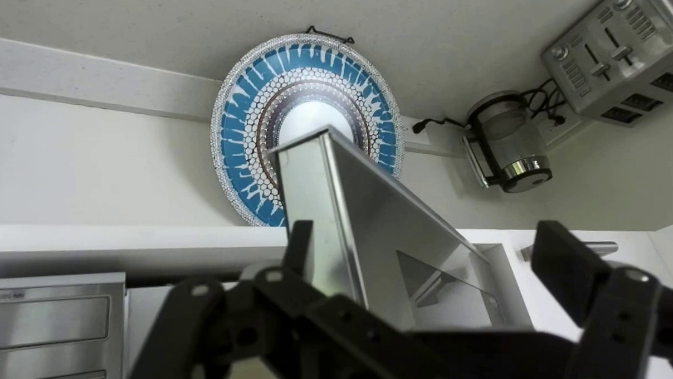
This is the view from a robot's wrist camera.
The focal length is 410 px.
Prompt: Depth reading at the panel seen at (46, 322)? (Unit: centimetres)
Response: 26.6 centimeters

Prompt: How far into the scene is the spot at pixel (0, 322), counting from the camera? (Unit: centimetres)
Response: 25.6 centimeters

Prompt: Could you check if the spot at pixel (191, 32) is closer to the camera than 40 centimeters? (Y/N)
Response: N

